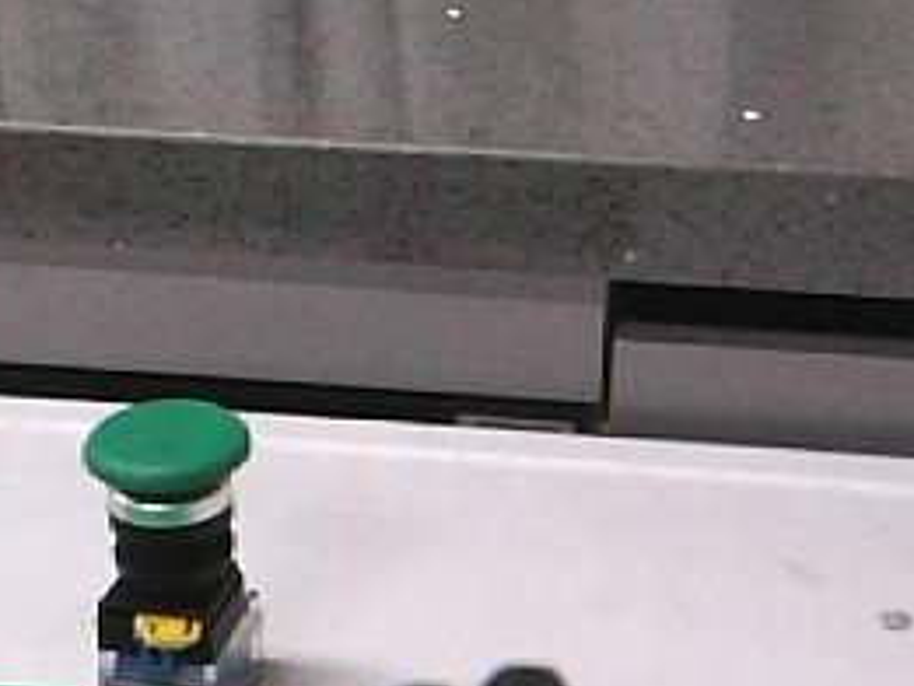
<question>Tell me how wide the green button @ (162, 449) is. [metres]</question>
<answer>0.037</answer>
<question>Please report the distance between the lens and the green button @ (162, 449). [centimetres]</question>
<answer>39.2</answer>
